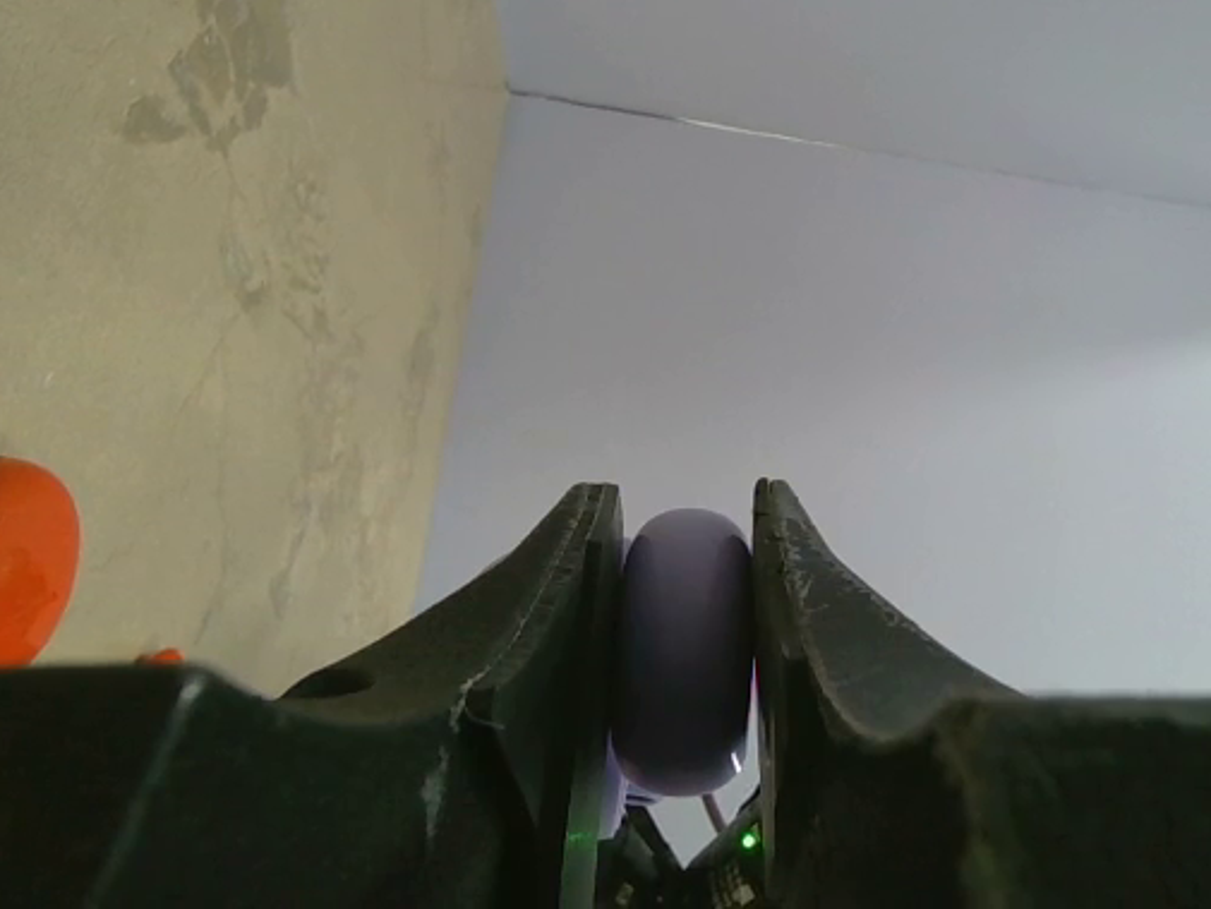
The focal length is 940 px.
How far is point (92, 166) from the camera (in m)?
0.23
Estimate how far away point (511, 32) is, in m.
0.83
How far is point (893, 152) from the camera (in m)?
0.97
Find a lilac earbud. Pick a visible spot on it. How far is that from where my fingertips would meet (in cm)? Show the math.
Where the fingertips would meet: at (682, 498), depth ~ 14.8 cm
Lilac earbud: at (687, 591), depth ~ 12.7 cm
Forward = object depth - fingertip depth = 12.7 - 14.8 = -2.1 cm
Right of the fingertips ~ 0.2 cm
Down from the fingertips ~ 0.9 cm
Total distance = sqrt(forward**2 + right**2 + down**2) = sqrt((-2.1)**2 + 0.2**2 + 0.9**2) = 2.3 cm
